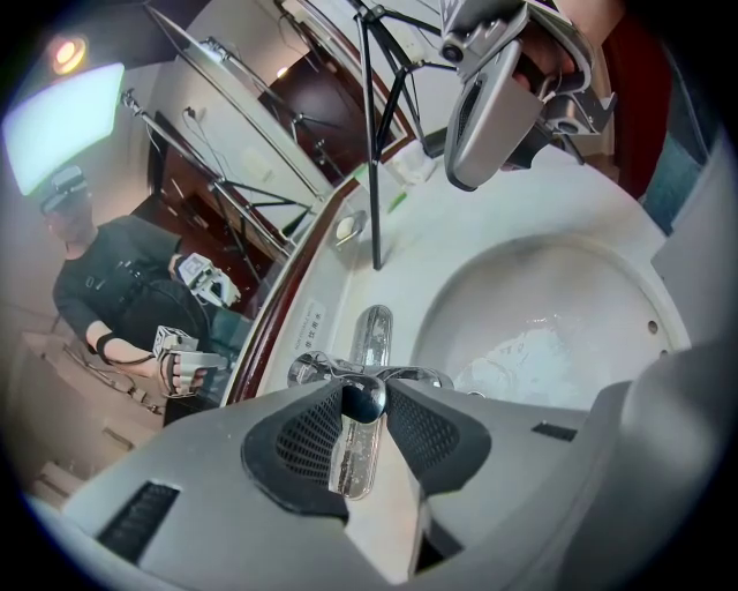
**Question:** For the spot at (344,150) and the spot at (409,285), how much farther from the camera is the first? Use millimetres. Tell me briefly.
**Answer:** The difference in camera distance, the spot at (344,150) minus the spot at (409,285), is 305 mm.

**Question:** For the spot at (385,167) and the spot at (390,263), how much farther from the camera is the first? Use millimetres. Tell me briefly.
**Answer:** In this image, the spot at (385,167) is behind the spot at (390,263) by roughly 95 mm.

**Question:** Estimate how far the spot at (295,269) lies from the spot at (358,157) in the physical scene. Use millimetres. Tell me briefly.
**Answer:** The real-world distance between the spot at (358,157) and the spot at (295,269) is approximately 621 mm.

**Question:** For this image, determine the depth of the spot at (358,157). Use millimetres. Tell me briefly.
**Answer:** The spot at (358,157) appears at a camera distance of 608 mm.

